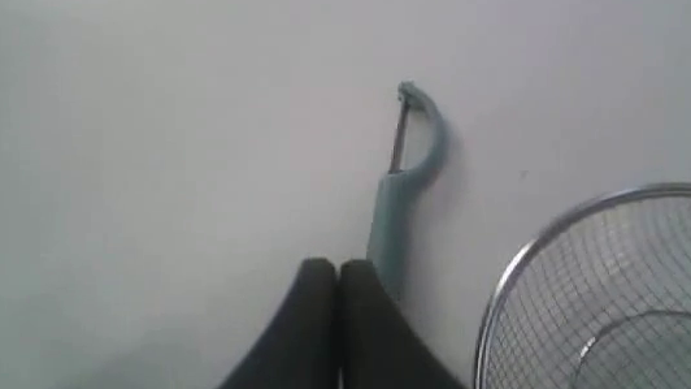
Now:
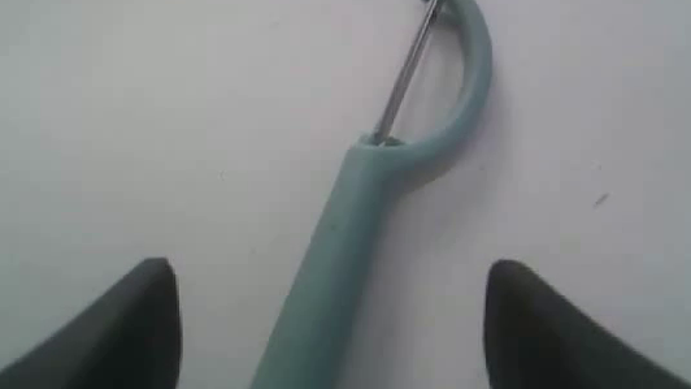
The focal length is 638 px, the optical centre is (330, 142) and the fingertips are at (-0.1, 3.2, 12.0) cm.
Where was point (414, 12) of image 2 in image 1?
[395, 106]
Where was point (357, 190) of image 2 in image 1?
[387, 197]
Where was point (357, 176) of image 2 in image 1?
[385, 190]
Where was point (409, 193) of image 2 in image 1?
[421, 192]
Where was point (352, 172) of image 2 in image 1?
[382, 189]
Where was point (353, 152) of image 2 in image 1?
[382, 180]
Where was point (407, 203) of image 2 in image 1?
[420, 198]
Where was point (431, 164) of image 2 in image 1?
[426, 178]
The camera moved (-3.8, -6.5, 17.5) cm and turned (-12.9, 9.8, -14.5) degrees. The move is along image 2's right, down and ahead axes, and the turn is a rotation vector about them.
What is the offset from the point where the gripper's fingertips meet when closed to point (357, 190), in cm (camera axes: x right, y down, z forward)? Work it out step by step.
Match in image 1: (387, 197)
Lens distortion: small
Without the rotation = (387, 197) rotated by (12.9, -9.8, 14.5) degrees = (281, 53)
Parallax in y = 53 - 190 = -137 px
Pixels from centre = 53 - 142 = -89 px
Depth = (focal length * move down - pixels from centre * move ahead) / parallax = (638 * (-6.5) - (-89) * 17.5) / (-137) = (-4147 - (-1557.5)) / (-137) = -2589.5 / (-137) = 18.9 cm
Right of the camera = (x - centre x) * depth / focal length = (357 - 330) * 18.9 / 638 = 0.8 cm
Down from the camera = (y - centre y) * depth / focal length = (190 - 142) * 18.9 / 638 = 1.4 cm
From the fingertips = (right, down, depth) - fingertips = (0.8, 1.4, 18.9) - (-0.1, 3.2, 12.0) = (0.9, -1.8, 6.9) cm
If I closed now, would that point be between the fingertips? no
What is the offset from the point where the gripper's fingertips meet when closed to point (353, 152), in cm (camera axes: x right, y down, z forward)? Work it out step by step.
Match in image 1: (382, 180)
Lens distortion: small
Without the rotation = (382, 180) rotated by (12.9, -9.8, 14.5) degrees = (280, 35)
Parallax in y = 35 - 152 = -117 px
Pixels from centre = 35 - 142 = -107 px
Depth = (focal length * move down - pixels from centre * move ahead) / parallax = (638 * (-6.5) - (-107) * 17.5) / (-117) = (-4147 - (-1872.5)) / (-117) = -2274.5 / (-117) = 19.4 cm
Right of the camera = (x - centre x) * depth / focal length = (353 - 330) * 19.4 / 638 = 0.7 cm
Down from the camera = (y - centre y) * depth / focal length = (152 - 142) * 19.4 / 638 = 0.3 cm
From the fingertips = (right, down, depth) - fingertips = (0.7, 0.3, 19.4) - (-0.1, 3.2, 12.0) = (0.8, -2.9, 7.4) cm
If I closed now, would that point be between the fingertips? no
